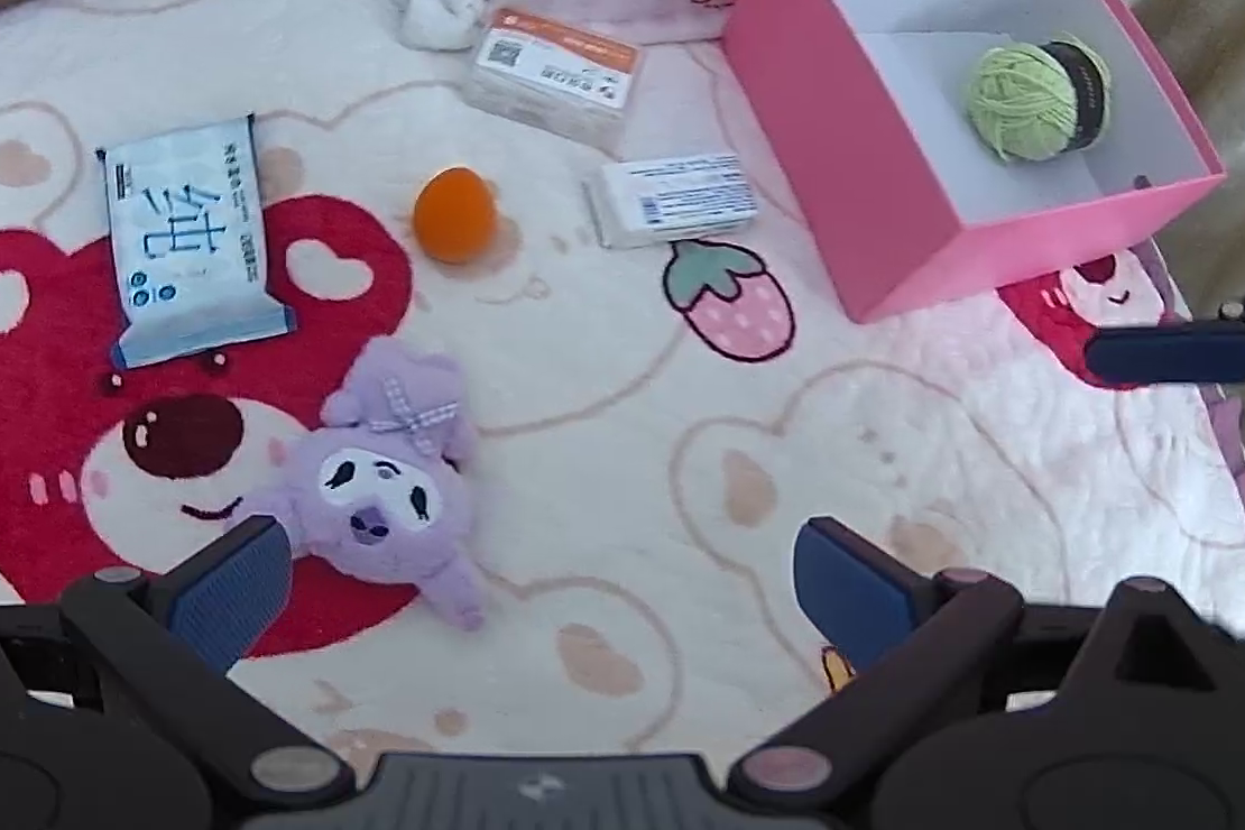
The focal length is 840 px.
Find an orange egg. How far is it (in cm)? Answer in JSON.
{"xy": [457, 214], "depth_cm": 38.2}
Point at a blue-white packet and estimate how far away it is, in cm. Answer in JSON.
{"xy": [190, 240], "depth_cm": 35.9}
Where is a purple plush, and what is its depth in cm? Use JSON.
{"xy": [378, 487], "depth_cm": 31.9}
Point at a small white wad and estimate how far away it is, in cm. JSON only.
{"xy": [440, 16], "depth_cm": 43.7}
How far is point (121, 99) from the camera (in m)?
0.396
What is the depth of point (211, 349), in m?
0.360
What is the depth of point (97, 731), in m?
0.060
